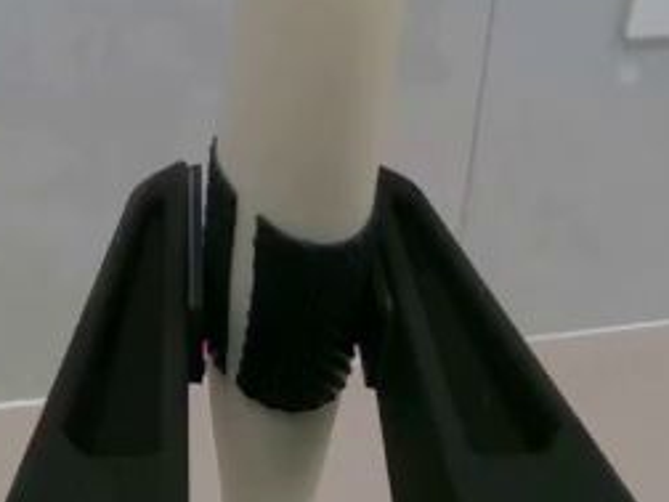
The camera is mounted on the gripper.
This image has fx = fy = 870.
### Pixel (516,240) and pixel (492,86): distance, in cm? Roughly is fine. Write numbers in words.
Fourteen centimetres

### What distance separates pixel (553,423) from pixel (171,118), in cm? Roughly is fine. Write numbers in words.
Fifty-three centimetres

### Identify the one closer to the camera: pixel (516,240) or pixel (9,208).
Pixel (9,208)

